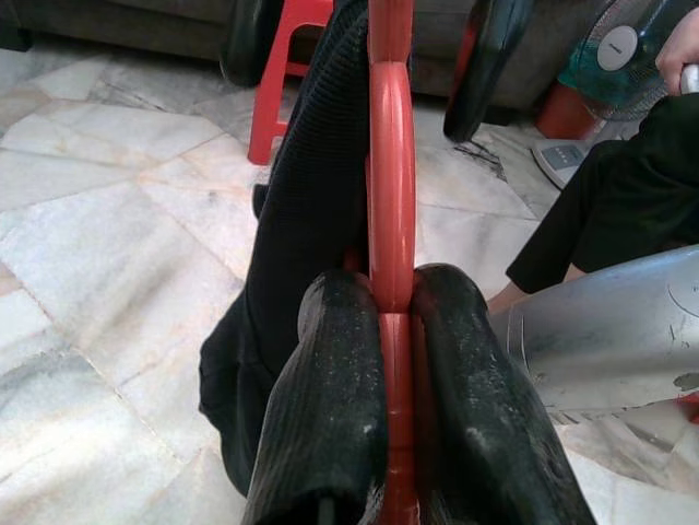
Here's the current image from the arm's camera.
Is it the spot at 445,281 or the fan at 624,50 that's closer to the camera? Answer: The spot at 445,281
